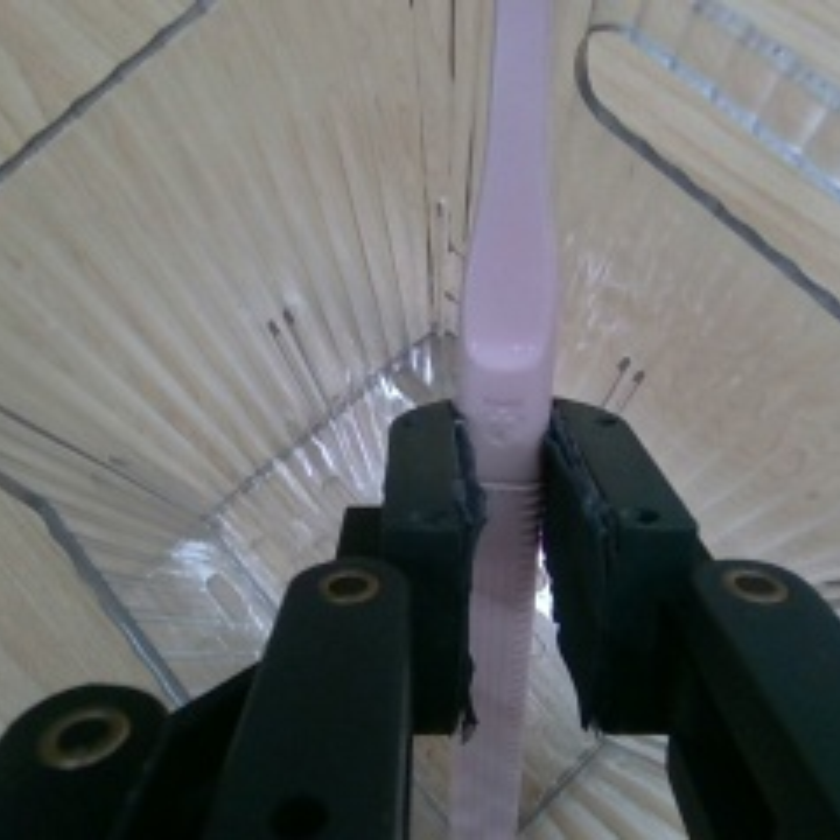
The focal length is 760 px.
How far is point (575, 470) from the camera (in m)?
0.09
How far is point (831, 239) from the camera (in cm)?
20.0
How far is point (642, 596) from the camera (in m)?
0.08
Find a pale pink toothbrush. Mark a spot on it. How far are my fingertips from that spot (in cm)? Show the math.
Where the fingertips would meet: at (495, 477), depth ≈ 11.2 cm
Pale pink toothbrush: at (502, 334), depth ≈ 9.6 cm
Ahead = object depth − fingertip depth = 9.6 − 11.2 = -1.6 cm
Right of the fingertips ≈ 0.0 cm
Down from the fingertips ≈ -1.9 cm
Straight-line distance = √(ahead² + right² + down²) = √((-1.6)² + 0.0² + (-1.9)²) = 2.5 cm
